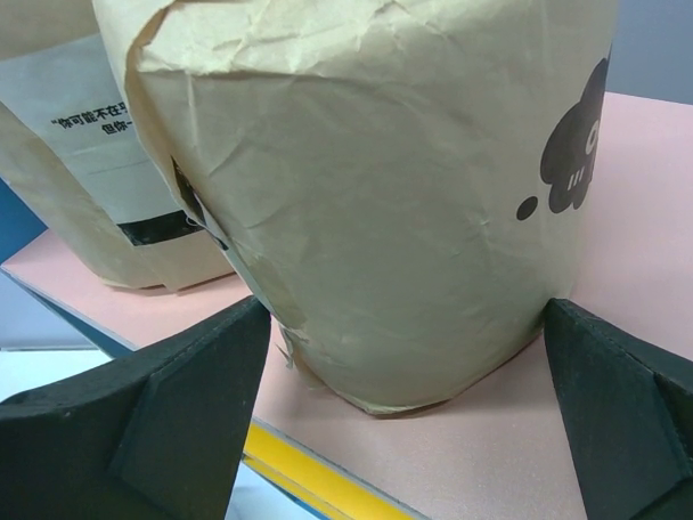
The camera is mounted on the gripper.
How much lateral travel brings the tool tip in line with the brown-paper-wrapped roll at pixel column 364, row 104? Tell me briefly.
For the brown-paper-wrapped roll at pixel column 364, row 104: 4 mm to the left.
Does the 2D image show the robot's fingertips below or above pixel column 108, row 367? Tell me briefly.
The robot's fingertips appear above pixel column 108, row 367 in the 2D image.
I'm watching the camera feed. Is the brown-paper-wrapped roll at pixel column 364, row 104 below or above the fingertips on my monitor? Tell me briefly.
The brown-paper-wrapped roll at pixel column 364, row 104 appears above the fingertips in the image.
